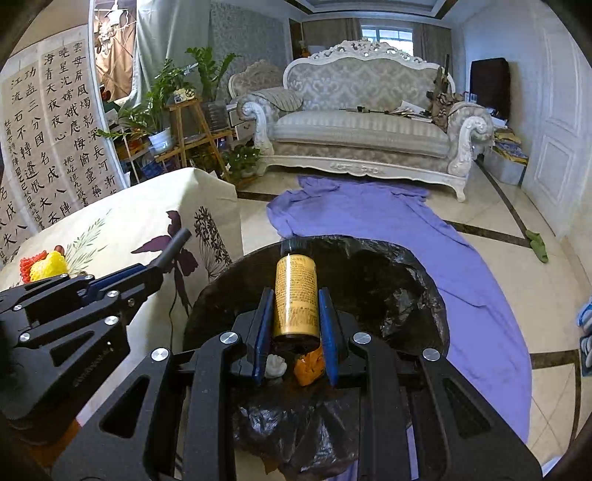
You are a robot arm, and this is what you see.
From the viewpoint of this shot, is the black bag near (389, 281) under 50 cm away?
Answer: yep
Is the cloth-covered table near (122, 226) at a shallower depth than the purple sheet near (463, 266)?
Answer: yep
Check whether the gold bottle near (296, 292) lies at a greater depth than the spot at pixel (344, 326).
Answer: yep
